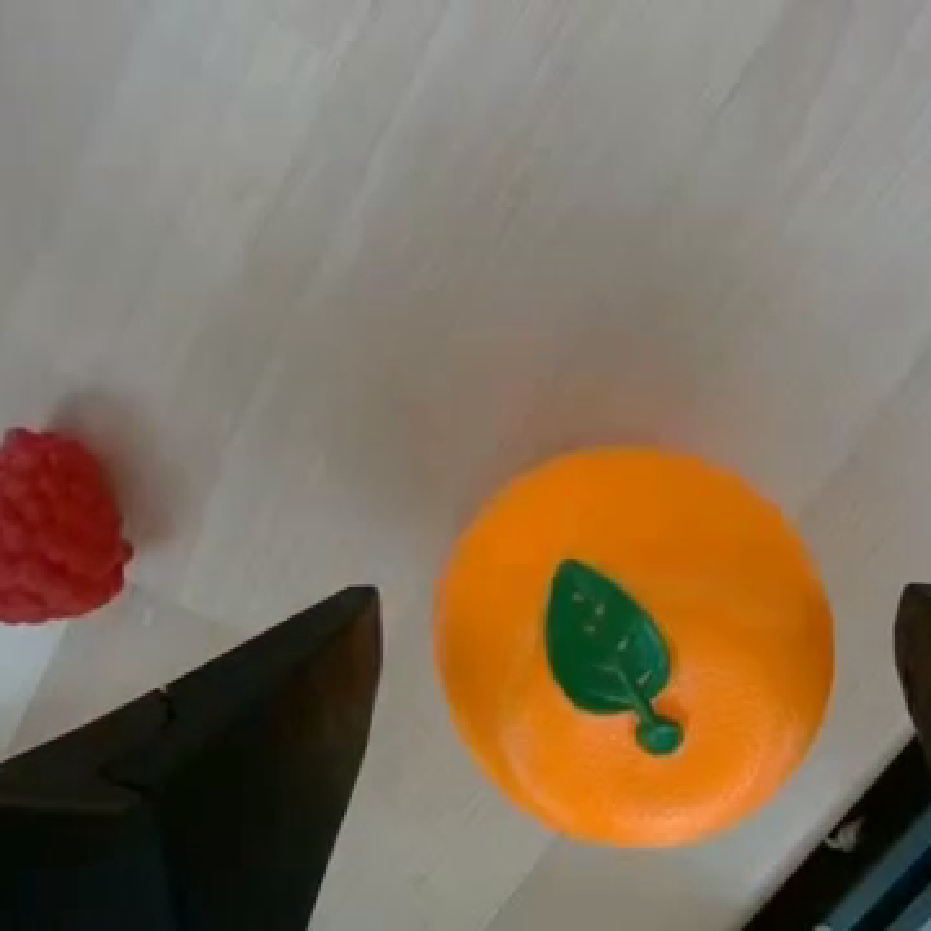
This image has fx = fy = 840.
Operator: Would moving the orange seen at [637, 650] a bit to the left, as the camera sees it, bring it sideways closer to the red berry?
Robot: Yes
Operator: If the red berry were nudged slightly rightward in the image, would it get farther sideways from the orange seen at [637, 650]?
Robot: No
